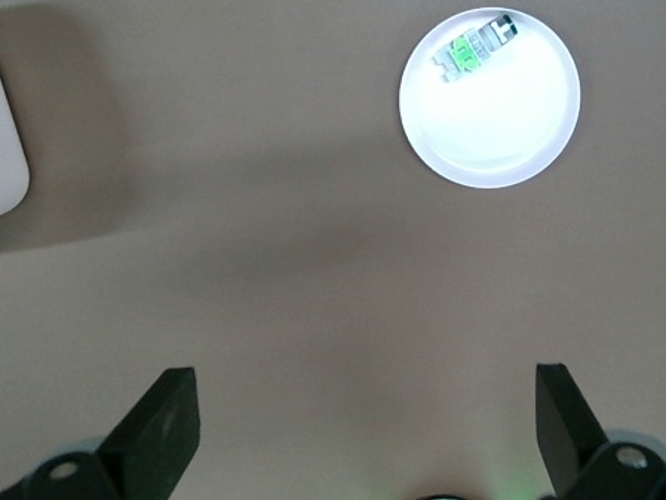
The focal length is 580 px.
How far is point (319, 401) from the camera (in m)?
0.679
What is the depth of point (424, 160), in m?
0.600
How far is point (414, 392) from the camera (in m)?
0.673
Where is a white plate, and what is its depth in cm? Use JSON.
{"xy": [488, 128], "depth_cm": 60.5}
